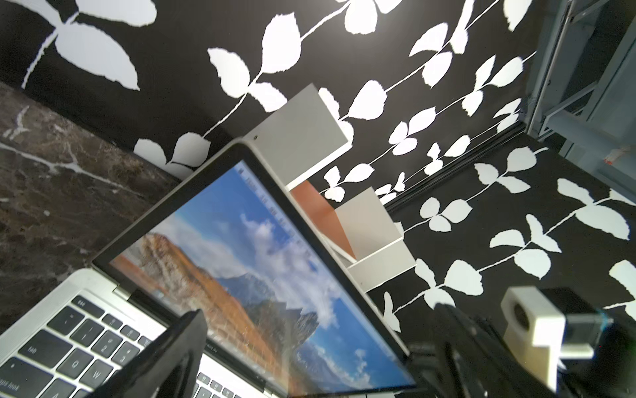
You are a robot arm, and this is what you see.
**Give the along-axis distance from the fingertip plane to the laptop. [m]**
0.086m

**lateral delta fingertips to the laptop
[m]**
0.073m to the left

